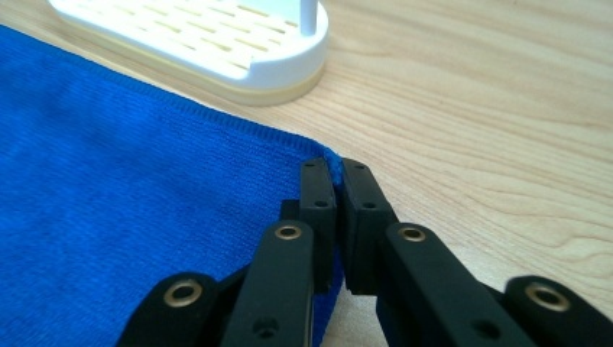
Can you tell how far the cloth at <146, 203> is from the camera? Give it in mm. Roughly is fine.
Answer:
approx. 107 mm
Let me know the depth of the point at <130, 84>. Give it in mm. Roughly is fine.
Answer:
approx. 151 mm
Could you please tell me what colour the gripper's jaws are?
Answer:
Black
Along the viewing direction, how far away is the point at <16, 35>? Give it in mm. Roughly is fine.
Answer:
approx. 171 mm
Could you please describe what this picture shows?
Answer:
A black robotic gripper is closed on the corner of a blue cloth lying on a light wood-grain surface, with part of a white slotted plastic object behind it.
